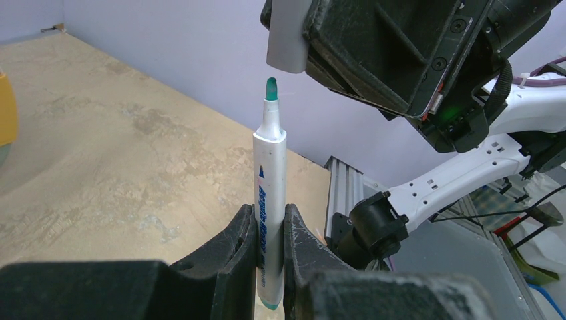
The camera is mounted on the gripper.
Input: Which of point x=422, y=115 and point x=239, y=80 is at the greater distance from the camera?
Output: point x=239, y=80
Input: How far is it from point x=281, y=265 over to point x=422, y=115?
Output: 95mm
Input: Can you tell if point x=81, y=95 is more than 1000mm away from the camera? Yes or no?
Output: no
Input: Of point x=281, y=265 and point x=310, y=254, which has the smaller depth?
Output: point x=310, y=254
